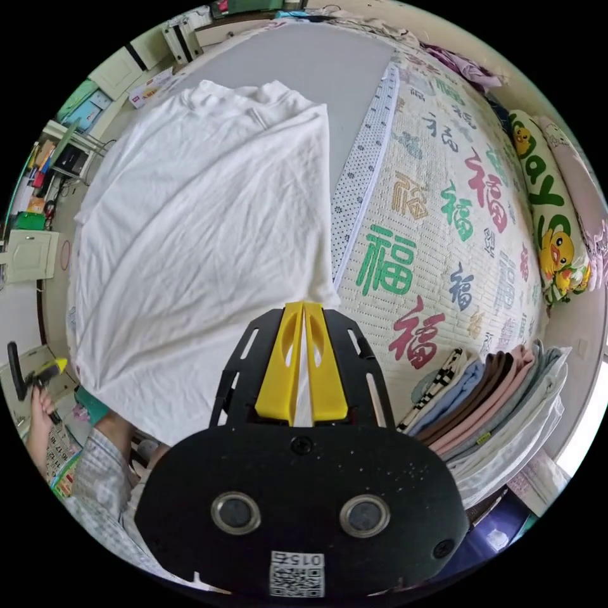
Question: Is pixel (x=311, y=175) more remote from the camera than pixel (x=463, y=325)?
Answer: no

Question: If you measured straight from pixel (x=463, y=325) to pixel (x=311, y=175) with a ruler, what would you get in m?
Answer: 0.378

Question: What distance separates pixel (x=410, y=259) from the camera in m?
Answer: 0.243

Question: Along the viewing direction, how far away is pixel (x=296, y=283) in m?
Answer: 0.227

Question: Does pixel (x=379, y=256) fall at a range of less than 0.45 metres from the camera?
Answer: yes

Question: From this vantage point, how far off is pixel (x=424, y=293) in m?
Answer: 0.255

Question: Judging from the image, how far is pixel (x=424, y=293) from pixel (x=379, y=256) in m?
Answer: 0.103

